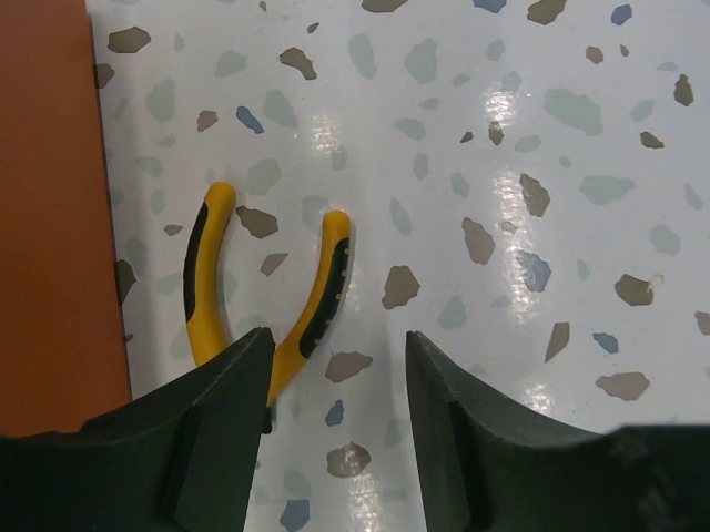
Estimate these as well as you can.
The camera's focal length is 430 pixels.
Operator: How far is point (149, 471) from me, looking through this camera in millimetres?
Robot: 60
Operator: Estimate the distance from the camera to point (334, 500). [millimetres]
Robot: 184
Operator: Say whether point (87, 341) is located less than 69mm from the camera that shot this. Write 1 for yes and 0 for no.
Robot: 0
